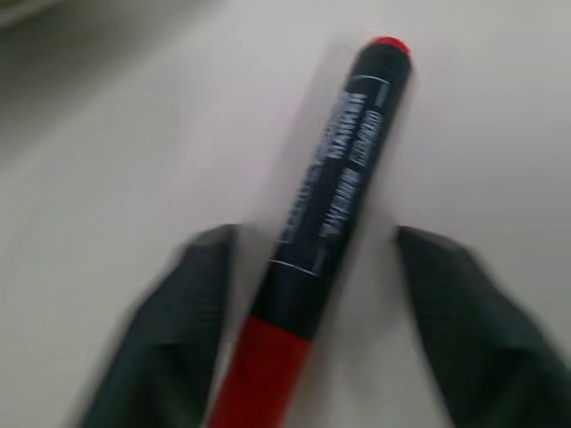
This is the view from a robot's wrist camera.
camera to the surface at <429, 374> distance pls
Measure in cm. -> It's roughly 7.7 centimeters from the lens.
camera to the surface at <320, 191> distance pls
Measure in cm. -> It's roughly 9.3 centimeters from the lens.
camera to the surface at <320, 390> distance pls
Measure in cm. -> It's roughly 8.9 centimeters from the lens.
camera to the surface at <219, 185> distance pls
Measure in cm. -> It's roughly 10.7 centimeters from the lens.
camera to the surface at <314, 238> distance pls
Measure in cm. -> It's roughly 8.9 centimeters from the lens.
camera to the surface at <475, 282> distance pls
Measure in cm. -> It's roughly 6.9 centimeters from the lens.
